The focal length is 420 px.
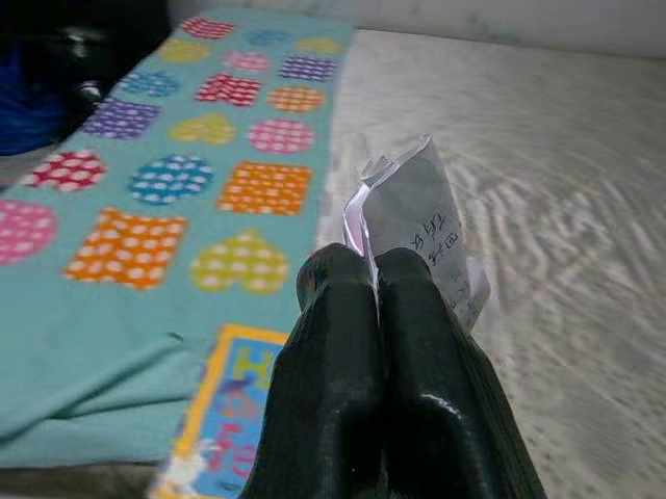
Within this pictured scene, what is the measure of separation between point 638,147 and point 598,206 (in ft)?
0.93

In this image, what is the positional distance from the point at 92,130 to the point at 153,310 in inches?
18.25

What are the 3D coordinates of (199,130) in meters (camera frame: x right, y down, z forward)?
(-0.248, -0.224, 0.799)

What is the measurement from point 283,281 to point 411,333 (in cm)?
48.8

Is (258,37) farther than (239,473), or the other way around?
(258,37)

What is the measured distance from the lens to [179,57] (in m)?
1.01

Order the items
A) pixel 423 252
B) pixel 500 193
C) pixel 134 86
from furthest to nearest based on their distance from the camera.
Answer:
pixel 134 86 → pixel 500 193 → pixel 423 252

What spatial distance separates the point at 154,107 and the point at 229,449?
71.0 centimetres

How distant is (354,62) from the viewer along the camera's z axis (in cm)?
109.5

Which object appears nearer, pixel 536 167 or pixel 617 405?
pixel 617 405

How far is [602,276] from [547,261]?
0.07 metres

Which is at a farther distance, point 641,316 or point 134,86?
point 134,86

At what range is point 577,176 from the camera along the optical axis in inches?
30.76

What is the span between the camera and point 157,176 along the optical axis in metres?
0.69

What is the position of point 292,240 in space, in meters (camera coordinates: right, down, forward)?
(-0.053, -0.011, 0.605)

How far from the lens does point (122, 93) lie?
87.8cm

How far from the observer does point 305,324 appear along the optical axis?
0.230 feet

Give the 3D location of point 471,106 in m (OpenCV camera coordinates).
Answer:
(0.322, -0.324, 0.958)

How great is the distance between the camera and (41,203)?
24.41 inches

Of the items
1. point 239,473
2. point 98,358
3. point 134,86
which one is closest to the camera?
point 239,473

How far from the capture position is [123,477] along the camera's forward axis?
382 millimetres

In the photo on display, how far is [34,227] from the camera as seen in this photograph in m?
0.58

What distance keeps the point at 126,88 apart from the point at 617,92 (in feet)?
3.91
